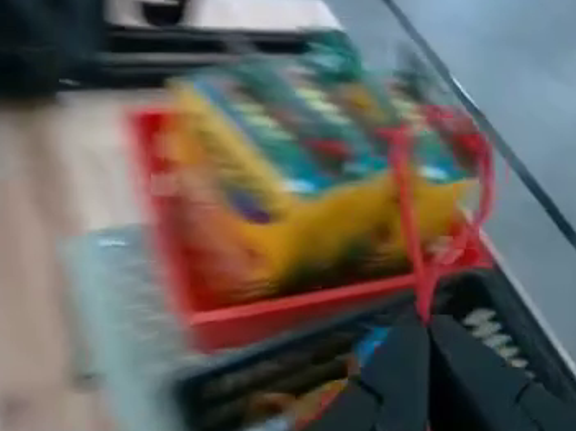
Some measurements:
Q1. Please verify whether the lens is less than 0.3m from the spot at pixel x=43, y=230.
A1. No

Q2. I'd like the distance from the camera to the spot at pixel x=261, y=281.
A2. I'd say 0.231m.

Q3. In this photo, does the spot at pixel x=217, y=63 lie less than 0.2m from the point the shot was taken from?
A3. No

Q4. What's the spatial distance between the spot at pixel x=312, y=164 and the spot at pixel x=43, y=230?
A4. That's roughly 0.308m.

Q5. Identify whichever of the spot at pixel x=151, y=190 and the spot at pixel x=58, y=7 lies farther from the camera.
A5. The more distant is the spot at pixel x=58, y=7.

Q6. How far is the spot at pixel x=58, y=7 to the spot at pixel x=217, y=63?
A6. It's about 0.334m.

